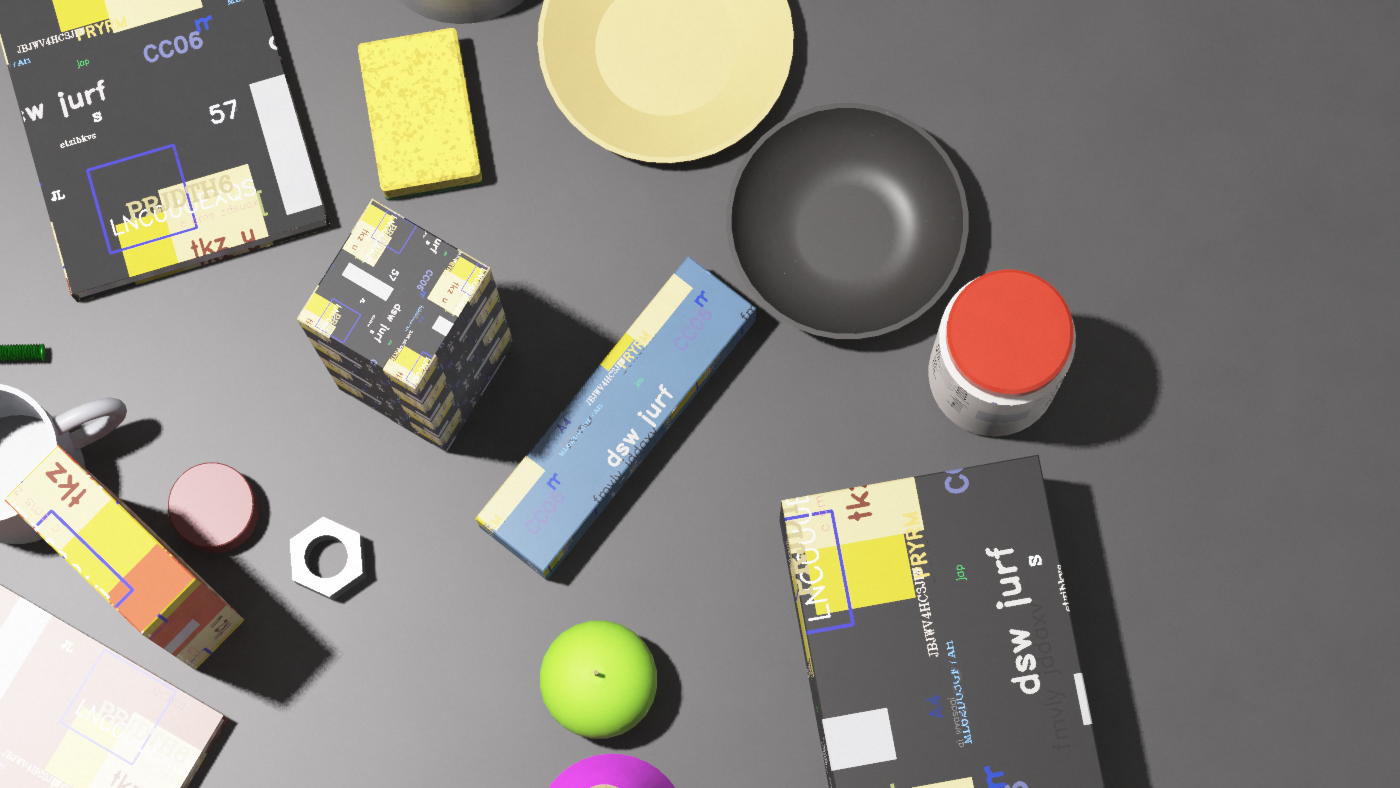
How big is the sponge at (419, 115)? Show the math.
Physical size ≈ 9.1 cm
Edges: (406, 36), (433, 192)
Size in the image = √((433 − 406)² + (192 − 36)²) = 158 px
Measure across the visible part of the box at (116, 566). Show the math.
Physical size ≈ 4.0 cm
Edges: (96, 588), (152, 530)
Size in the image = √((152 − 96)² + (588 − 530)²) = 81 px
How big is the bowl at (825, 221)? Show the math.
Physical size ≈ 13.5 cm
Edges: (726, 221), (967, 221)
Size in the image = 967 − 726 = 241 px
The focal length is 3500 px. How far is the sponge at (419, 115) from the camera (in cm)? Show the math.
Depth = focal length × physical size ÷ size in the image = 3500 × 9.1 ÷ 158 = 201.6 cm
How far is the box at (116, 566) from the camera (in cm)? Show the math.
Depth = focal length × physical size ÷ size in the image = 3500 × 4.0 ÷ 81 = 172.8 cm
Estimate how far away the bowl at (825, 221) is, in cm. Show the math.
Depth = focal length × physical size ÷ size in the image = 3500 × 13.5 ÷ 241 = 196.1 cm
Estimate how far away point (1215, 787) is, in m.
1.924
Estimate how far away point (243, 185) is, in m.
1.965
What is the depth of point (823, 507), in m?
1.875
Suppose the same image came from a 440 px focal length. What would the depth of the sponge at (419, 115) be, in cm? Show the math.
Depth = focal length × physical size ÷ size in the image = 440 × 9.1 ÷ 158 = 25.3 cm
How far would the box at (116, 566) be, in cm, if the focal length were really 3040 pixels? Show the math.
Depth = focal length × physical size ÷ size in the image = 3040 × 4.0 ÷ 81 = 150.1 cm
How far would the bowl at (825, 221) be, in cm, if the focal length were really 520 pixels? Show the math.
Depth = focal length × physical size ÷ size in the image = 520 × 13.5 ÷ 241 = 29.1 cm
